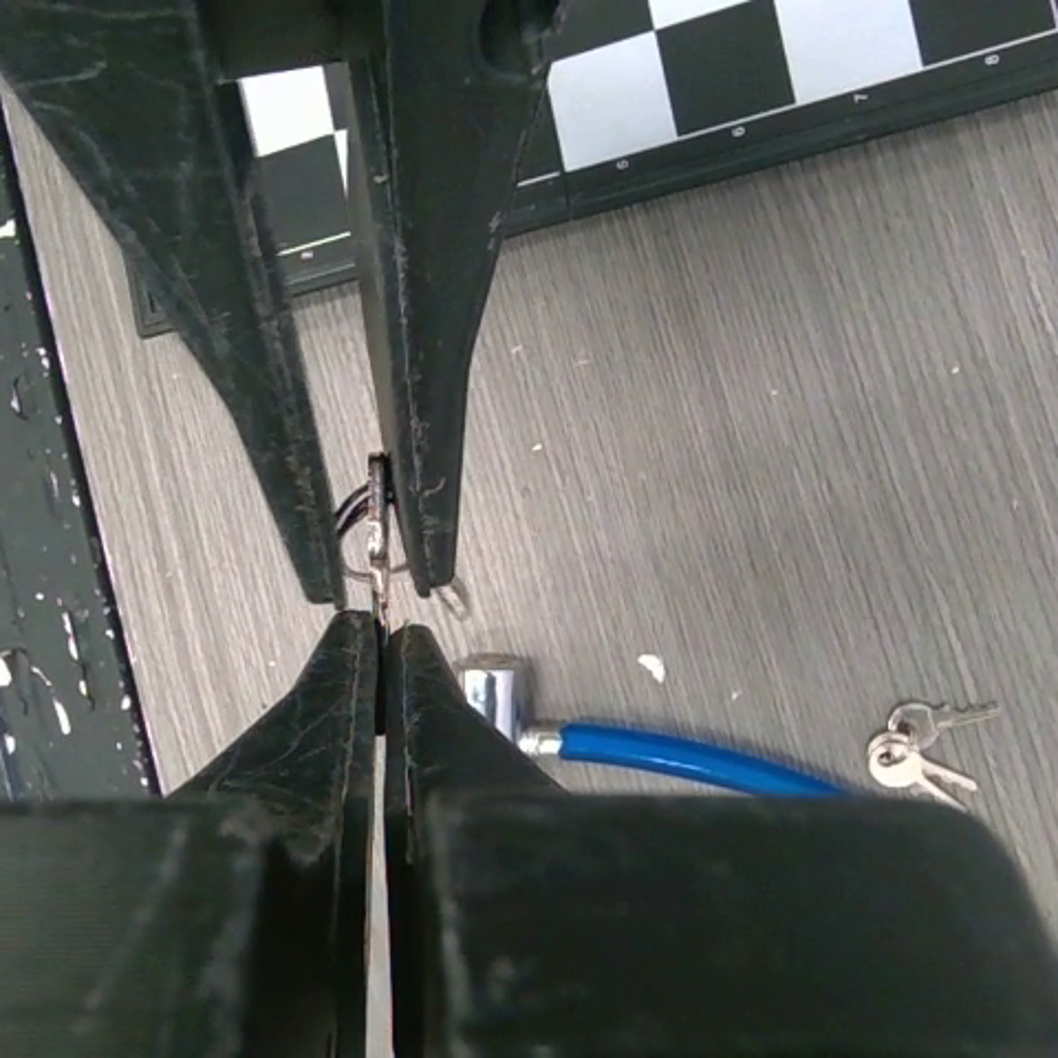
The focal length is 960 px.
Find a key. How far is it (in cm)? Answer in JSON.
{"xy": [902, 770], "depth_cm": 29.6}
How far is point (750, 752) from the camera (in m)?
0.309
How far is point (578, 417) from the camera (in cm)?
32.4
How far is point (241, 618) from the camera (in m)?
0.357
